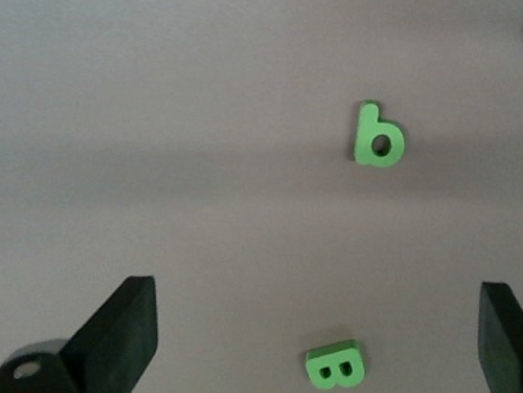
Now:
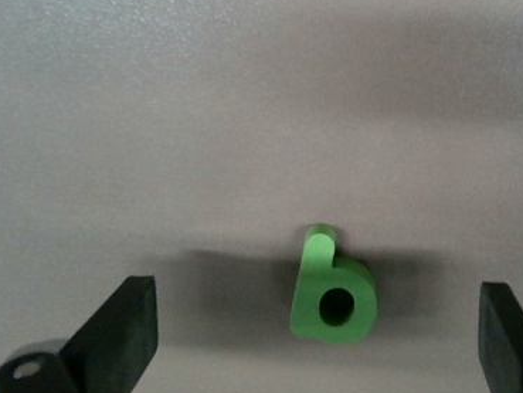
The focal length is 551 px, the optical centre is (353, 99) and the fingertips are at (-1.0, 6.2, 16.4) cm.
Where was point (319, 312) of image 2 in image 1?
[371, 148]
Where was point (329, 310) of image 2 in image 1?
[377, 146]
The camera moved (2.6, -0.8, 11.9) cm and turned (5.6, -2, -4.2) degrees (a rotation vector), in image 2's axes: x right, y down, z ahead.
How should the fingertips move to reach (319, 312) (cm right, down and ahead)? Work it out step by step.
Same point in image 1: (371, 148)
Lens distortion: small
Corrected for the turn = (371, 148) rotated by (-5.6, 2, 4.2) degrees = (385, 205)
Disparity in y = 205 - 312 = -107 px
Pixels from centre = 205 - 99 = 106 px
Depth = (focal length * move down - pixels from centre * move ahead) / disparity = (551 * (-0.8) - 106 * 11.9) / (-107) = (-440.8 - 1261.4) / (-107) = -1702.2 / (-107) = 15.9 cm
Right of the camera = (x - centre x) * depth / focal length = (319 - 353) * 15.9 / 551 = -1.0 cm
Down from the camera = (y - centre y) * depth / focal length = (312 - 99) * 15.9 / 551 = 6.1 cm
Offset = (right, down, depth) - fingertips = (-1.0, 6.1, 15.9) - (-1.0, 6.2, 16.4) = (0.0, -0.1, -0.5) cm
Between the fingers? yes
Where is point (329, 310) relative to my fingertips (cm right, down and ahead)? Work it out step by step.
Same point in image 1: (377, 146)
Lens distortion: small
Corrected for the turn = (377, 146) rotated by (-5.6, 2, 4.2) degrees = (391, 203)
Disparity in y = 203 - 310 = -107 px
Pixels from centre = 203 - 99 = 104 px
Depth = (focal length * move down - pixels from centre * move ahead) / disparity = (551 * (-0.8) - 104 * 11.9) / (-107) = (-440.8 - 1237.6) / (-107) = -1678.4 / (-107) = 15.7 cm
Right of the camera = (x - centre x) * depth / focal length = (329 - 353) * 15.7 / 551 = -0.7 cm
Down from the camera = (y - centre y) * depth / focal length = (310 - 99) * 15.7 / 551 = 6.0 cm
Offset = (right, down, depth) - fingertips = (-0.7, 6.0, 15.7) - (-1.0, 6.2, 16.4) = (0.3, -0.2, -0.7) cm
Between the fingers? yes
